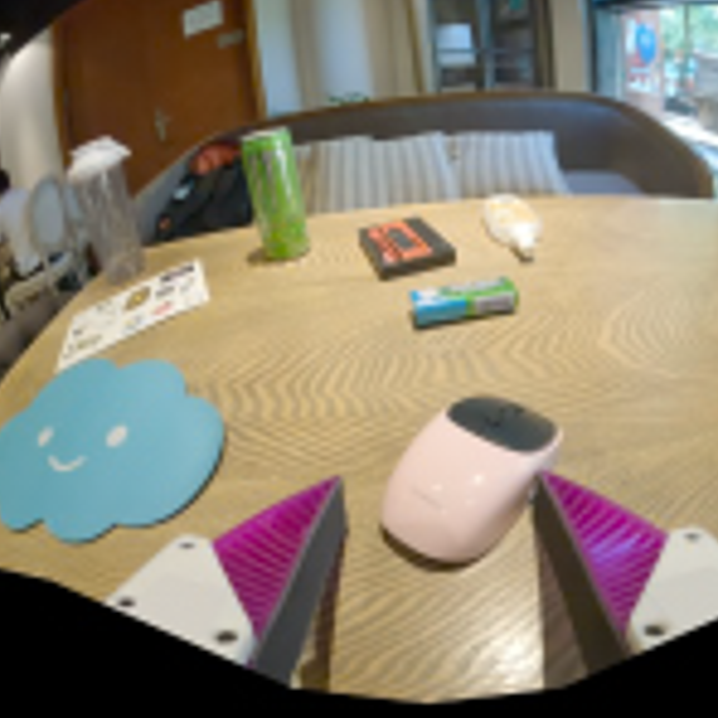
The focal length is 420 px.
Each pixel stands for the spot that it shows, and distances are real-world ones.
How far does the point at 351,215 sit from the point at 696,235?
0.467 m

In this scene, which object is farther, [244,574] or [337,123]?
[337,123]

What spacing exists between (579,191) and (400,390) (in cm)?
109.0

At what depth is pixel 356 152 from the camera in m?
1.218

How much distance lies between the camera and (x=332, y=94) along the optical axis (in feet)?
7.905

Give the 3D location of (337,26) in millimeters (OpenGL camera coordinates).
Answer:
(-241, 2123, -2129)

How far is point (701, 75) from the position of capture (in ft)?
3.139

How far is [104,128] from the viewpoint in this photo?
8.346ft

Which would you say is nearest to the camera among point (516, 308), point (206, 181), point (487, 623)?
point (487, 623)

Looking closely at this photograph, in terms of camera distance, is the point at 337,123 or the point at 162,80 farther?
the point at 162,80

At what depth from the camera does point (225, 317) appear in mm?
403

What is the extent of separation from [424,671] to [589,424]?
165mm

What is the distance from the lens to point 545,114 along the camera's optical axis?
117.6cm

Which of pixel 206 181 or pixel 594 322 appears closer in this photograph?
pixel 594 322

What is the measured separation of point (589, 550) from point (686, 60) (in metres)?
2.001

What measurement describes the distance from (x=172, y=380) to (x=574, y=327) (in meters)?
0.326

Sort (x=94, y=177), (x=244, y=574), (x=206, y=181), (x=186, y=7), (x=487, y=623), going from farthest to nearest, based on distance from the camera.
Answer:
(x=186, y=7)
(x=206, y=181)
(x=94, y=177)
(x=487, y=623)
(x=244, y=574)

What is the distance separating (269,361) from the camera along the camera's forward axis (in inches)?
13.08

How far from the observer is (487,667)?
132 mm

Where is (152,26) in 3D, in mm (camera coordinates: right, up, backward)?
(-1718, 2374, -2111)

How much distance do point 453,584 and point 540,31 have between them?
286.2cm

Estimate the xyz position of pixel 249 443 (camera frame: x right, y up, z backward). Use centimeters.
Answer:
(-7.1, -5.5, -26.5)

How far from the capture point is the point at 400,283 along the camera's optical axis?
393 millimetres
